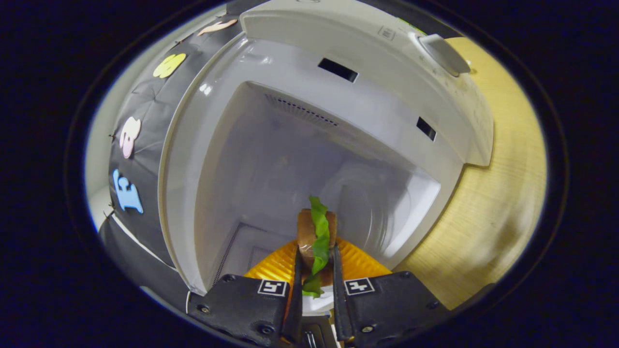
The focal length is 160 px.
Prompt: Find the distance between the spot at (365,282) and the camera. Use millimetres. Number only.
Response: 62

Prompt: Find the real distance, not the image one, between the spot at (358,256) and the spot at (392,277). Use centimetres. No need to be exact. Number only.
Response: 4

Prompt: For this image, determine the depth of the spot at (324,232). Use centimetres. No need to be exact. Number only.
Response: 11

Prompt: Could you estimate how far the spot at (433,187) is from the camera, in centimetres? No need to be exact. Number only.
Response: 13

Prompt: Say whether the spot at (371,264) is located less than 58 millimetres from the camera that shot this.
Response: no

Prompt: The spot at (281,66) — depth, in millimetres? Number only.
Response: 66

